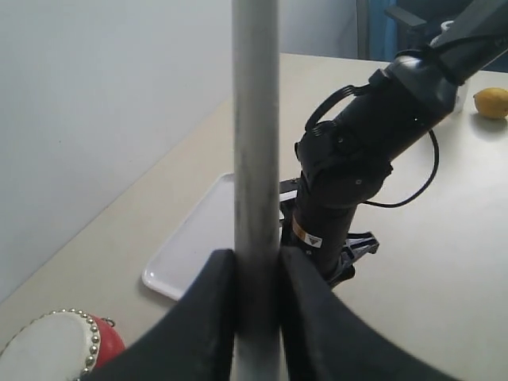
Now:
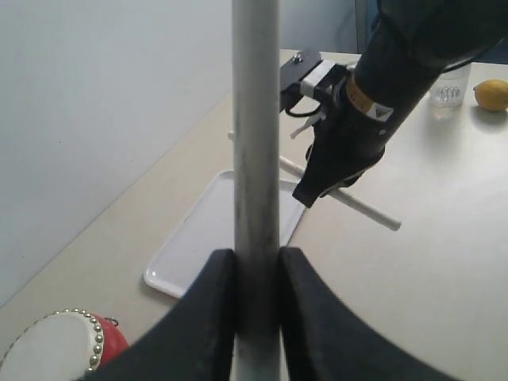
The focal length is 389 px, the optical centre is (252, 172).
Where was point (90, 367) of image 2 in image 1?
[86, 368]
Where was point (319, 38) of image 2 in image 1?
[320, 43]
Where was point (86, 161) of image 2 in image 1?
[85, 161]
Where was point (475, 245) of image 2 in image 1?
[473, 252]
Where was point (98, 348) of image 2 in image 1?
[95, 349]
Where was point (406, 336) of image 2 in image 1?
[402, 342]
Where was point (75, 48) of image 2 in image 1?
[78, 48]
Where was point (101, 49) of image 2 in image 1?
[103, 50]
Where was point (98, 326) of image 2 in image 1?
[95, 327]
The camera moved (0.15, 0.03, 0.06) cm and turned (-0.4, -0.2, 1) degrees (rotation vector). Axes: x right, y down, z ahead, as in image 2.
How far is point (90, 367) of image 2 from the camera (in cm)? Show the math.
In image 1: (86, 368)
Lens distortion: small
With the camera's turn undone = (86, 368) rotated by (0.4, 0.2, -1) degrees = (92, 367)
Shift in x = 92 − 90 = 2 px, too small to triangulate
Estimated depth ≈ 41.3 cm
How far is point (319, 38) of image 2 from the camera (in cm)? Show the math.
In image 1: (320, 43)
Lens distortion: small
With the camera's turn undone = (320, 43) rotated by (0.4, 0.2, -1) degrees = (319, 39)
Shift in y = 39 − 38 = 1 px, too small to triangulate
Estimated depth ≈ 127.8 cm
